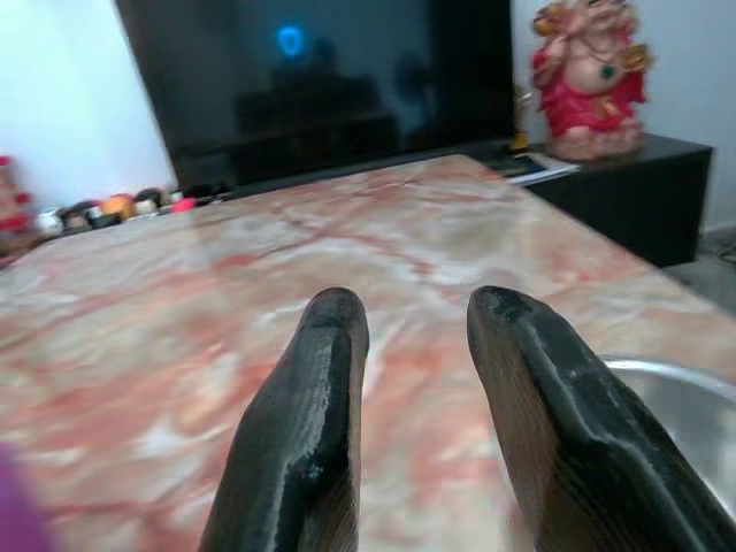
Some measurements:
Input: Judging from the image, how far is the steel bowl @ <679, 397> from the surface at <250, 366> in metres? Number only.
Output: 0.298
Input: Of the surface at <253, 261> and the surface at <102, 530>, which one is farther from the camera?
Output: surface at <253, 261>
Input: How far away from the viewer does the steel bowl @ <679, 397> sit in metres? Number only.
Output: 0.233
